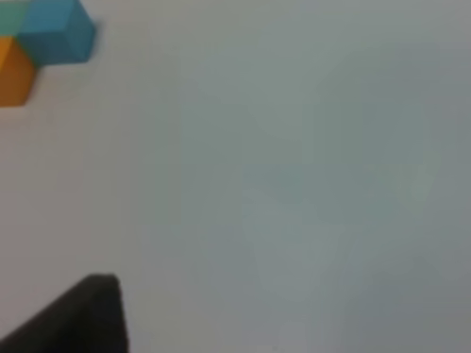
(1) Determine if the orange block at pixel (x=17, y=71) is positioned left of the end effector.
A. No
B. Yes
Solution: B.
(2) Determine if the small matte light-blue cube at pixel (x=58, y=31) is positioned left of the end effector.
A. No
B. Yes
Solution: B.
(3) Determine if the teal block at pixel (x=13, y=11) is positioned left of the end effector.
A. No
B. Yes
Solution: B.
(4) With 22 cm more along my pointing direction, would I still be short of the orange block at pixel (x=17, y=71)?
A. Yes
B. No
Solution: A.
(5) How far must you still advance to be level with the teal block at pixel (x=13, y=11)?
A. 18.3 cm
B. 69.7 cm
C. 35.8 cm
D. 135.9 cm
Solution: C.
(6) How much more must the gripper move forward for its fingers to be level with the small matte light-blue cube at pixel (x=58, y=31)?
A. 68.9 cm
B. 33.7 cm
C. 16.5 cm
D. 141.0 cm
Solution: B.
